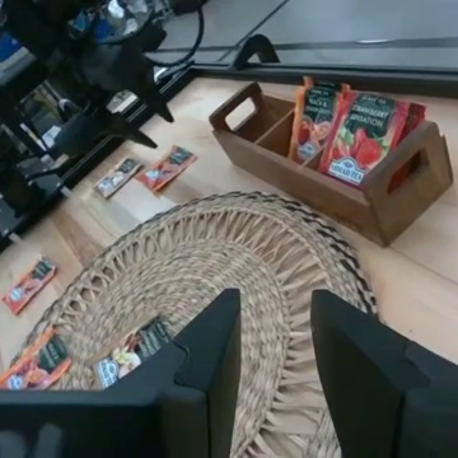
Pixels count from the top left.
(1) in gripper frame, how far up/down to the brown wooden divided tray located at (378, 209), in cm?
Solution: down 3.2 centimetres
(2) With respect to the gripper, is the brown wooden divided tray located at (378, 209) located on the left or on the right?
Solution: right
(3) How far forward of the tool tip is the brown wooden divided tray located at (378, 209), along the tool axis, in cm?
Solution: 17.9 centimetres
